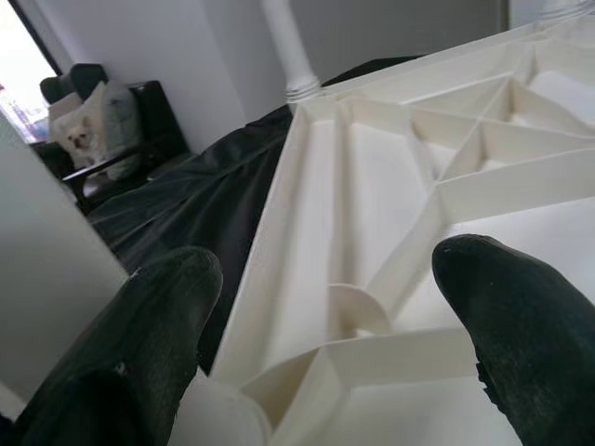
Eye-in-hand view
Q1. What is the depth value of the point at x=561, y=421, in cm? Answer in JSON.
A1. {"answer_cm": 6.1}

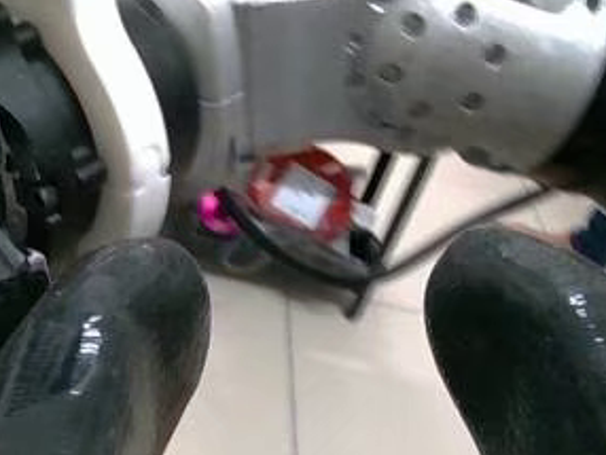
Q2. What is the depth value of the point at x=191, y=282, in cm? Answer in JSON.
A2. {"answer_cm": 9.7}

